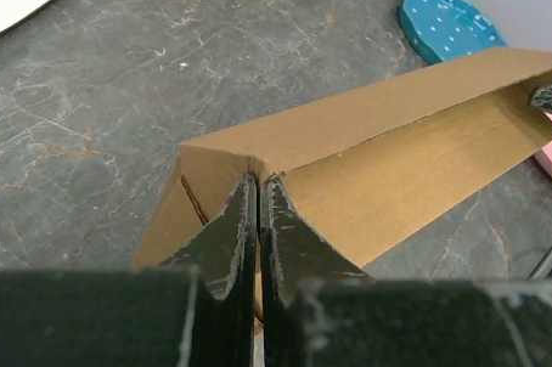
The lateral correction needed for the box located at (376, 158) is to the right.
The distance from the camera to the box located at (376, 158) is 224 mm.
